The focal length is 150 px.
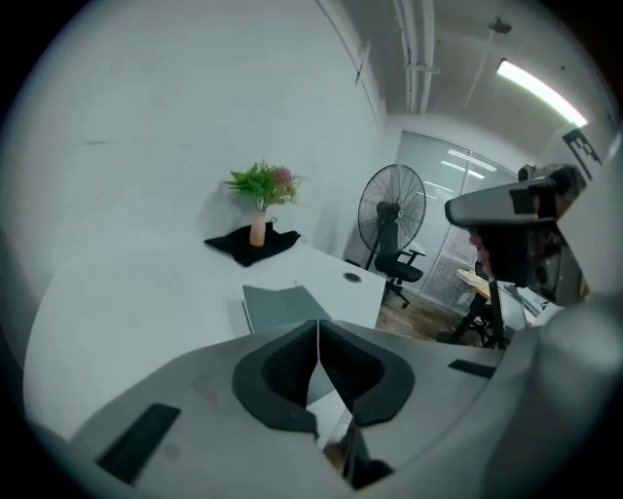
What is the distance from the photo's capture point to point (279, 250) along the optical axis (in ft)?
1.73

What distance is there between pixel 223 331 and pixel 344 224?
1612 mm

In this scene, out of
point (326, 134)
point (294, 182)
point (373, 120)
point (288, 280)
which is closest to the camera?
point (288, 280)

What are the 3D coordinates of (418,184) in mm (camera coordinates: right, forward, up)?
(839, 982, 516)

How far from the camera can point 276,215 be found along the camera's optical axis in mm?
731

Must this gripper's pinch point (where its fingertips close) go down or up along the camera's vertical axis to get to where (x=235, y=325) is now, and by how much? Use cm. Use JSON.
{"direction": "down", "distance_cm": 7.5}

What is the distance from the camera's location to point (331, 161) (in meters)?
0.96

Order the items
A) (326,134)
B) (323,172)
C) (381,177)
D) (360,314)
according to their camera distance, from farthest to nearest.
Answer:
(381,177)
(323,172)
(326,134)
(360,314)

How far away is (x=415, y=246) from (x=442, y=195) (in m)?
0.84

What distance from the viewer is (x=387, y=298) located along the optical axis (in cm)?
168.7

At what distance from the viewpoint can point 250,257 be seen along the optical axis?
411 millimetres

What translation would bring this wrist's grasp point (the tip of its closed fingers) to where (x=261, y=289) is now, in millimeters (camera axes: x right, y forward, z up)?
(-117, 182, -33)

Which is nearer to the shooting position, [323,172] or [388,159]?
[323,172]

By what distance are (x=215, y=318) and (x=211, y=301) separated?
4.3 centimetres

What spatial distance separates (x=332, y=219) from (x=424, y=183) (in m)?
1.60

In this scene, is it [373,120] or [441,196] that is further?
[441,196]

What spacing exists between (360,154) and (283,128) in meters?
1.11

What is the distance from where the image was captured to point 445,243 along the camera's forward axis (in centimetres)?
168.8

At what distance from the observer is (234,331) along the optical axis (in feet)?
0.66

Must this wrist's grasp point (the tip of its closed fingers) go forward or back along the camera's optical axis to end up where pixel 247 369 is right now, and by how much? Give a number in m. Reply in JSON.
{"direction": "back", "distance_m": 0.062}

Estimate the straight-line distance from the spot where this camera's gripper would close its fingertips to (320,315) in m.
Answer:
0.18

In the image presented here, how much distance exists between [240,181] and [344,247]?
175.2 cm

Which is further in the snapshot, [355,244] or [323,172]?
[355,244]

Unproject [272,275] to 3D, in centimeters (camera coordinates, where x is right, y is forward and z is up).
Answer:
(-11.2, 38.3, -7.2)

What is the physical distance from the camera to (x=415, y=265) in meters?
1.94

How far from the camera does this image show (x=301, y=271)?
0.44 m

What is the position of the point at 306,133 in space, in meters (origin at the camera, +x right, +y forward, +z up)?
(-0.039, 0.649, 0.603)
